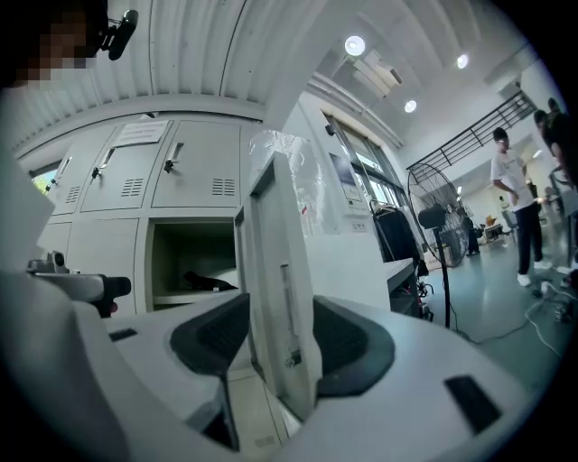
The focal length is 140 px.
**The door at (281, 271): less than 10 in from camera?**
yes

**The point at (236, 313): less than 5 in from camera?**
yes

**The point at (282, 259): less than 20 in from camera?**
yes

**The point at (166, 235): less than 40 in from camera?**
yes

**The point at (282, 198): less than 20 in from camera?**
yes

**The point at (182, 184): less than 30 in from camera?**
yes

